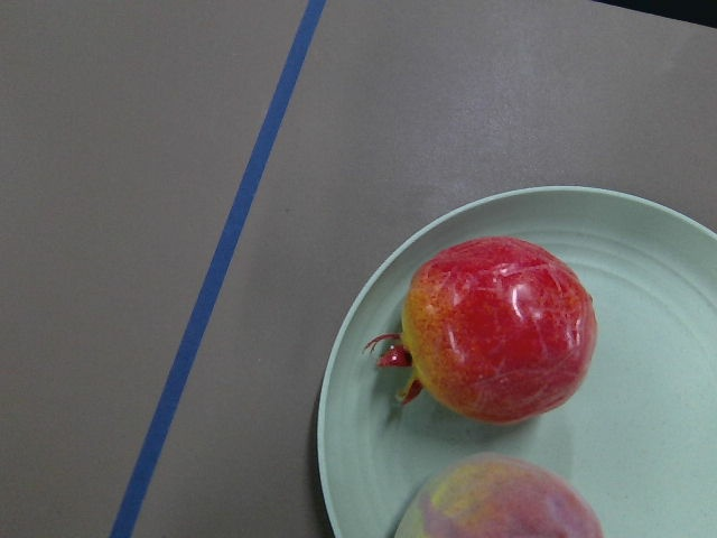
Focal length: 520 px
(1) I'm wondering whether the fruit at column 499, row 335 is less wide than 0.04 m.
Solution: no
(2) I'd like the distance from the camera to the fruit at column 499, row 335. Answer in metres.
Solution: 0.191
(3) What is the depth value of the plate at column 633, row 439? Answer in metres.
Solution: 0.243
